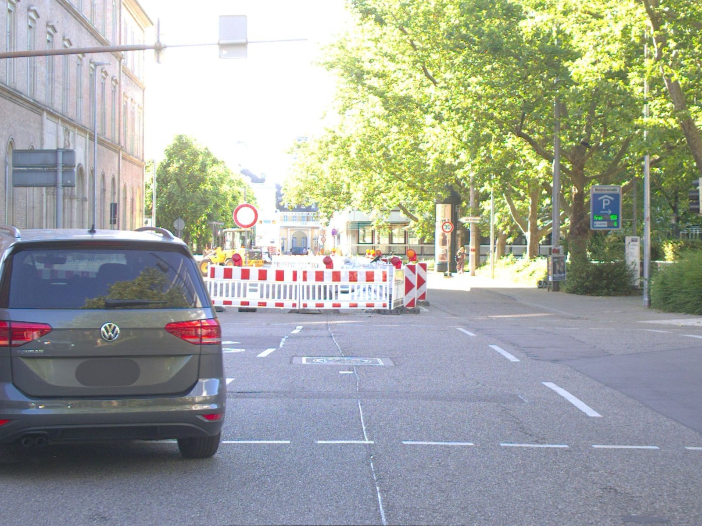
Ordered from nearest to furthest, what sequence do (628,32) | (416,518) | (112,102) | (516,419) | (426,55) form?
(416,518)
(516,419)
(628,32)
(426,55)
(112,102)

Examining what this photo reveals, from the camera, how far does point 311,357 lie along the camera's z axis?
19.4 metres

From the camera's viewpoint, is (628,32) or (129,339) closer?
(129,339)

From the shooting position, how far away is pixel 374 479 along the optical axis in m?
9.75

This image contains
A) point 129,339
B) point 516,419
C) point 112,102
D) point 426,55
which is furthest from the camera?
point 112,102

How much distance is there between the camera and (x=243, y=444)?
11.3 m

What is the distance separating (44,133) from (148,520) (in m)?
40.2

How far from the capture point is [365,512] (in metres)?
8.43

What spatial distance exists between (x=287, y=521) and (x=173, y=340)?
160 centimetres

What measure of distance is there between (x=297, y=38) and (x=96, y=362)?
2158 cm

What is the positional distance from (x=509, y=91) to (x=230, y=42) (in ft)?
66.3

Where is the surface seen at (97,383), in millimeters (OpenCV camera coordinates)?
(-1547, 730, 9153)

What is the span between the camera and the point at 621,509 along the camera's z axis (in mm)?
8801

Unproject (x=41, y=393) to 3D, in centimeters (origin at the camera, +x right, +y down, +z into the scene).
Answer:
(-188, 78, 908)

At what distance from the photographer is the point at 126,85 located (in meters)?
67.4

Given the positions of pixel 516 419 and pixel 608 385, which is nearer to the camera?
pixel 516 419

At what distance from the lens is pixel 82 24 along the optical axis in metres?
54.2

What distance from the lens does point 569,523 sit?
8392 mm

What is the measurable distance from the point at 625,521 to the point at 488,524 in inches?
33.8

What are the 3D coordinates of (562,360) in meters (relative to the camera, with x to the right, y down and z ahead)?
(2.73, 1.25, 19.44)

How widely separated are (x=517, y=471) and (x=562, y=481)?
461 mm

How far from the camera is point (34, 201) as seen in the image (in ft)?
150
